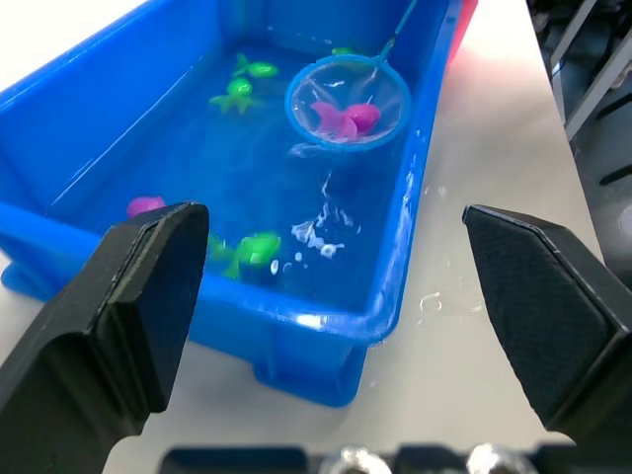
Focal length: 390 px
closer to viewer the surface at (58,94) vs the surface at (456,179) ... The surface at (58,94).
estimated depth of the surface at (245,45) ... 339 mm.
range to the surface at (159,361) ... 65 mm.
